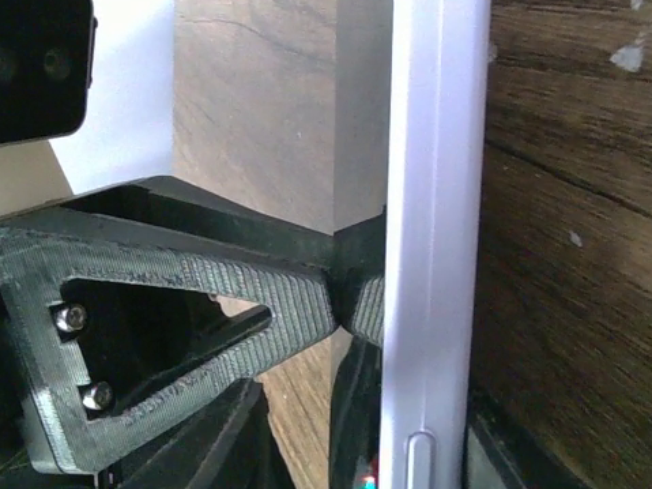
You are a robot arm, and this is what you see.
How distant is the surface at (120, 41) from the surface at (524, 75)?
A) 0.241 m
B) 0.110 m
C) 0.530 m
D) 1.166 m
C)
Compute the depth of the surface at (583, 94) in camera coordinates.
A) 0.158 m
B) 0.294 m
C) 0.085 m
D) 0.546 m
C)
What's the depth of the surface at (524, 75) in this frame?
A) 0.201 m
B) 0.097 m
B)
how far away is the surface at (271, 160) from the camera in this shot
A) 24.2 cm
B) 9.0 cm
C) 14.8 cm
A)
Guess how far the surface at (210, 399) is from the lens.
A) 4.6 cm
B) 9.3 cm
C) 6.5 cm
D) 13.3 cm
D)
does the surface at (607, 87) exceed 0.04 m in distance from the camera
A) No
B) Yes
B)
